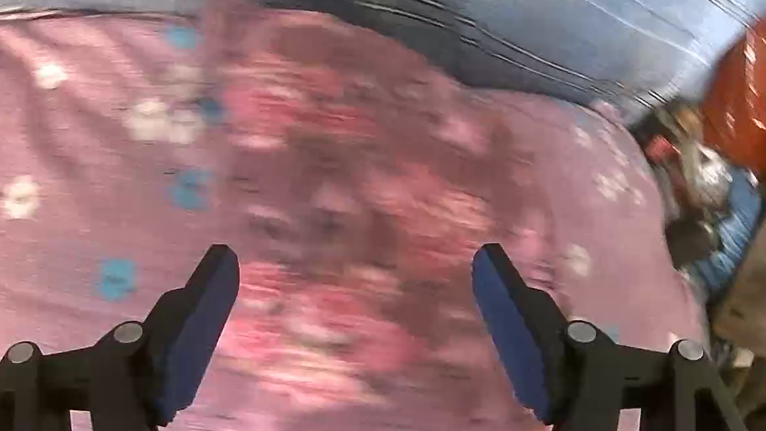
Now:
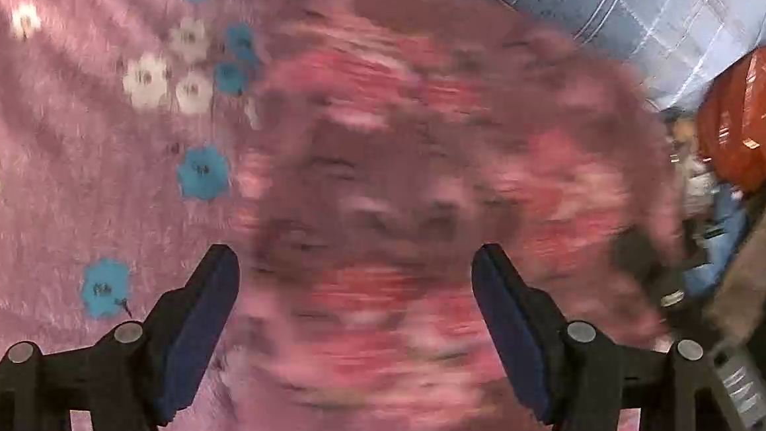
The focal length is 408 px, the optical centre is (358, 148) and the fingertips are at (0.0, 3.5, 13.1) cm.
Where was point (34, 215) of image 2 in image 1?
[62, 226]
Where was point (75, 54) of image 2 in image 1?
[91, 99]
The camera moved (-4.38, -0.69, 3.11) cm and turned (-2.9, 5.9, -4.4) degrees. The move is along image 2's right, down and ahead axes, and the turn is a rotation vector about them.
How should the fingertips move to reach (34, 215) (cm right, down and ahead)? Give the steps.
Match in image 1: (62, 226)
Lens distortion: too large to triangulate
Estimated depth ≈ 12.3 cm
Right of the camera ≈ -12.9 cm
Down from the camera ≈ 2.7 cm
From the fingertips = (right, down, depth) - fingertips = (-12.9, 2.7, 12.3) - (0.0, 3.5, 13.1) = (-12.9, -0.8, -0.8) cm
Would closing now pinch that exact spot? no
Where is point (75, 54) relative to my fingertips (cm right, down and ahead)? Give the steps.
Match in image 1: (91, 99)
Lens distortion: too large to triangulate
Estimated depth ≈ 14.6 cm
Right of the camera ≈ -12.6 cm
Down from the camera ≈ -4.2 cm
From the fingertips = (right, down, depth) - fingertips = (-12.6, -4.2, 14.6) - (0.0, 3.5, 13.1) = (-12.6, -7.7, 1.5) cm
Would closing now pinch that exact spot? no
